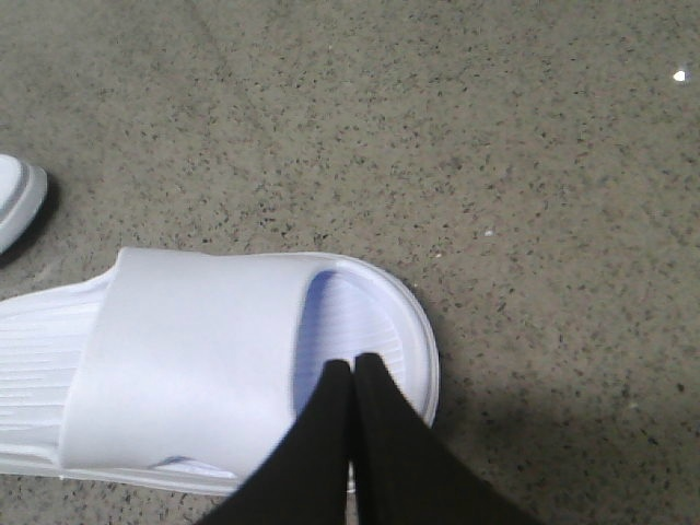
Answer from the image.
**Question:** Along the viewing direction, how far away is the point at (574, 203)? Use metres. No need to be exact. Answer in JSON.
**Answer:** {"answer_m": 0.24}

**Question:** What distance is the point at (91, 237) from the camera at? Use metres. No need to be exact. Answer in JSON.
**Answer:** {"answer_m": 0.31}

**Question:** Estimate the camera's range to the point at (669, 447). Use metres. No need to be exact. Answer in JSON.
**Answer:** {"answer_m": 0.18}

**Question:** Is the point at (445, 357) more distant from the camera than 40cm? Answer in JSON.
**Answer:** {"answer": false}

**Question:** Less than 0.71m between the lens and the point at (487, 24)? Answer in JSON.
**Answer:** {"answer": true}

